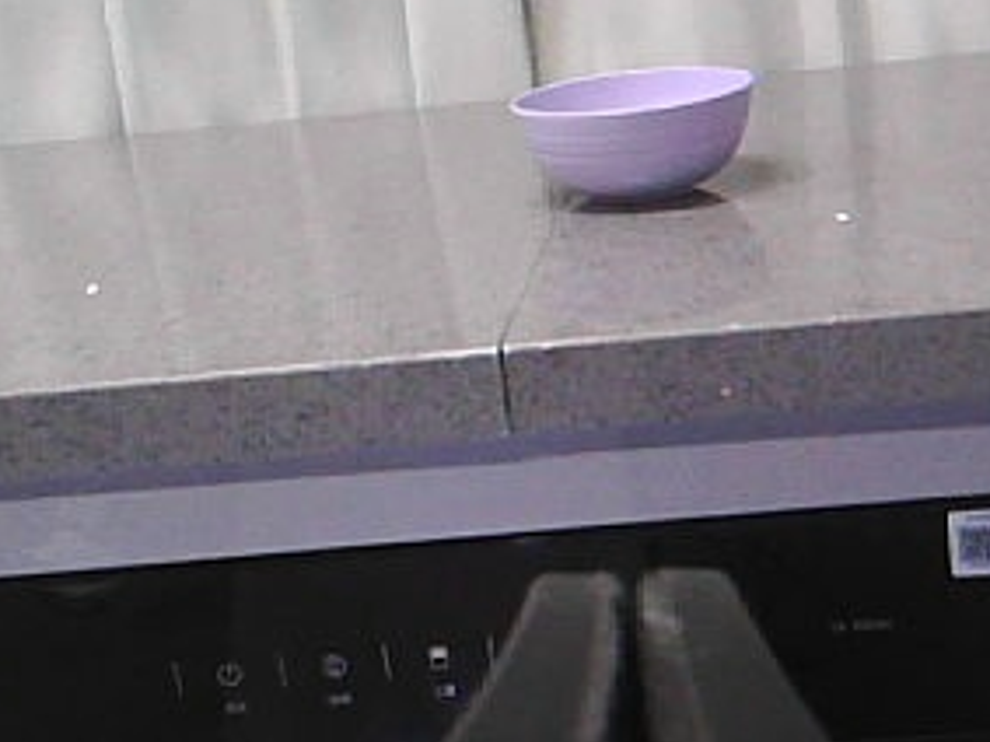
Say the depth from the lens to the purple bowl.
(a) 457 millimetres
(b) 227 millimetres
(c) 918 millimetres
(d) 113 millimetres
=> c
